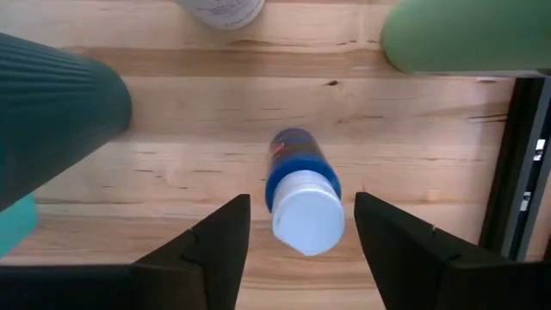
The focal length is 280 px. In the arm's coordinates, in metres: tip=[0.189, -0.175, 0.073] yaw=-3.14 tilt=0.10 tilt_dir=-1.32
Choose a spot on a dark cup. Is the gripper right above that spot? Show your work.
Dark cup: at (52, 120)
Going straight down, the gripper lands at: (307, 203)
Offset right in the picture ≈ -0.099 m
Offset up in the picture ≈ 0.031 m
Picture right, in the arm's axes = (cos(yaw), sin(yaw)) = (cos(-3.14), sin(-3.14)) = (-1.000, -0.002)
Picture up, in the arm's axes = (-sin(yaw), cos(yaw)) = (0.002, -1.000)
Move = offset right · picture right + offset up · picture up = -0.099 · (-1.000, -0.002) + 0.031 · (0.002, -1.000) = (0.099, -0.031) m
New position = tip + move = (0.189, -0.175) + (0.099, -0.031) = (0.288, -0.206) m
Length of the move = √(0.099² + (-0.031)²) = 0.104 m
Lined up (within 0.02 m)? 0.104 ≥ 0.02, so no
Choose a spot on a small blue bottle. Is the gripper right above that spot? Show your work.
Small blue bottle: at (300, 194)
Going straight down, the gripper lands at: (307, 203)
Offset right in the picture ≈ -0.003 m
Offset up in the picture ≈ 0.008 m
Picture right, in the arm's axes = (cos(yaw), sin(yaw)) = (cos(-3.14), sin(-3.14)) = (-1.000, -0.002)
Picture up, in the arm's axes = (-sin(yaw), cos(yaw)) = (0.002, -1.000)
Move = offset right · picture right + offset up · picture up = -0.003 · (-1.000, -0.002) + 0.008 · (0.002, -1.000) = (0.003, -0.008) m
New position = tip + move = (0.189, -0.175) + (0.003, -0.008) = (0.192, -0.183) m
Length of the move = √(0.003² + (-0.008)²) = 0.009 m
Lined up (within 0.02 m)? 0.009 < 0.02, so yes
